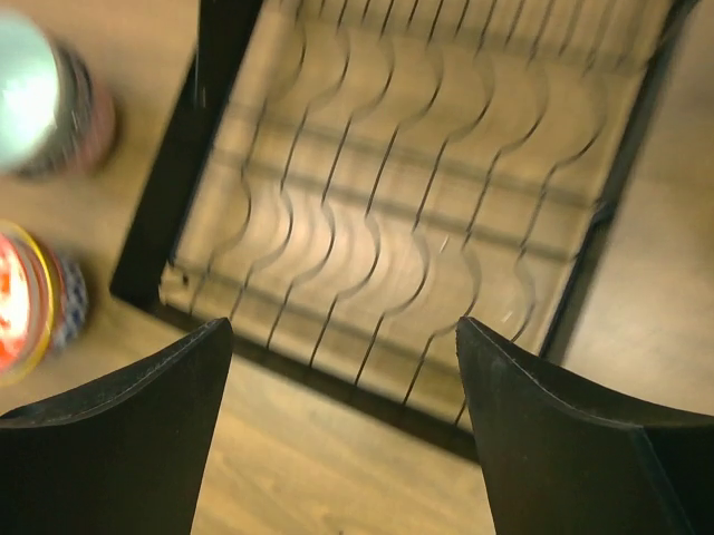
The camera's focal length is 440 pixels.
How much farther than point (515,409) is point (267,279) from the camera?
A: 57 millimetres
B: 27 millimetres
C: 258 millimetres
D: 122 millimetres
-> C
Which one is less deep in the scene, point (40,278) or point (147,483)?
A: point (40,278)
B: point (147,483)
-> B
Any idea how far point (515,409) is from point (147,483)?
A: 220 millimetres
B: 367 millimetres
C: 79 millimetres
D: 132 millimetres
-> C
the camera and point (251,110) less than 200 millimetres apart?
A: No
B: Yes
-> A
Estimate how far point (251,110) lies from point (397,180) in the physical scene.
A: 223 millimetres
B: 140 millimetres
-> B
